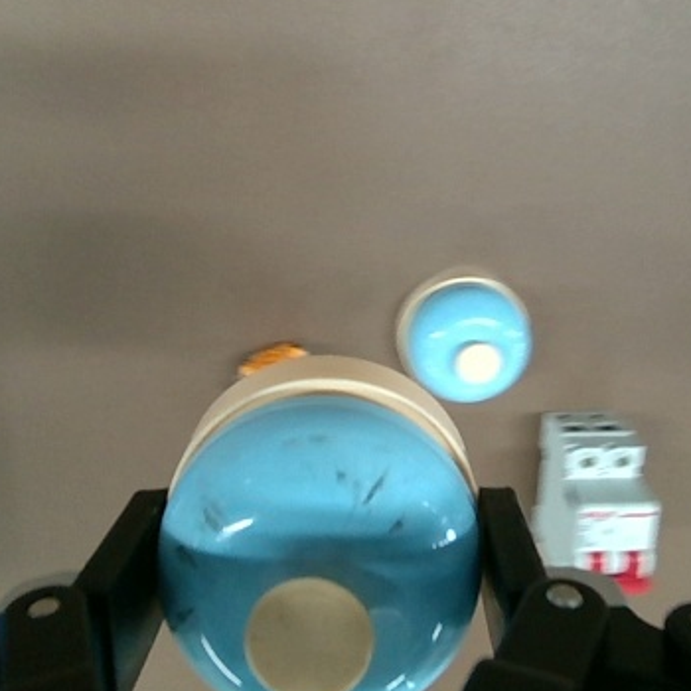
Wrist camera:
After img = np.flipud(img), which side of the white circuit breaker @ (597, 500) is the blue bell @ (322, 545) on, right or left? Left
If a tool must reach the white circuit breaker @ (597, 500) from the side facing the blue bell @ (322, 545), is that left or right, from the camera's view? Left
